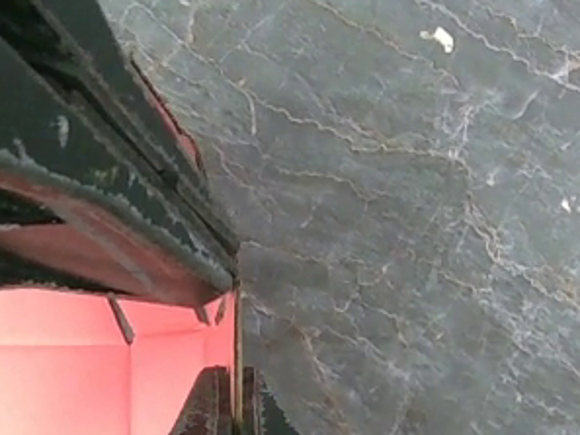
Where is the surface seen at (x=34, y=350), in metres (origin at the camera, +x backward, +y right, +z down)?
(-0.210, -0.072, 0.037)

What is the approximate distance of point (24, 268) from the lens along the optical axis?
10.5 cm

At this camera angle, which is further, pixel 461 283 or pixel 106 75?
pixel 461 283

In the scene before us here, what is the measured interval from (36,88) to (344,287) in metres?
0.17

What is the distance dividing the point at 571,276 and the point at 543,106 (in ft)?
0.18

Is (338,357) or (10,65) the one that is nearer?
(10,65)

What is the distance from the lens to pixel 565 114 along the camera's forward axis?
248 millimetres

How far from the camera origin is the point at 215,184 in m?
0.23

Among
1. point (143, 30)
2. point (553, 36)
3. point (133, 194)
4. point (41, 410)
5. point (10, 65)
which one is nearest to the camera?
point (10, 65)

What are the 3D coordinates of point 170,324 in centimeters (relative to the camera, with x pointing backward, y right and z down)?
(-21.6, -3.4, 3.1)

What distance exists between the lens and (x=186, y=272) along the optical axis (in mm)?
106

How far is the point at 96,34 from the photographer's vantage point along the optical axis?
85mm

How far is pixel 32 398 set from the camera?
20.8 cm

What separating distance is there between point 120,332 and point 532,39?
0.16 m

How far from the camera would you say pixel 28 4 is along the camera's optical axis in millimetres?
73

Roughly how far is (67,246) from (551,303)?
0.18 m

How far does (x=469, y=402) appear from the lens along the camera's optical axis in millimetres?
228

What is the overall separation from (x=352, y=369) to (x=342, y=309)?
18 mm

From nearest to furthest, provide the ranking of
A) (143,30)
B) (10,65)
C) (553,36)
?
(10,65) < (143,30) < (553,36)

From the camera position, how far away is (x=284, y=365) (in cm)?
22.1

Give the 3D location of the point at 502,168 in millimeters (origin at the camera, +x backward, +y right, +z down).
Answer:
(-242, 65, -15)

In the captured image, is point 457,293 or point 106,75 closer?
point 106,75
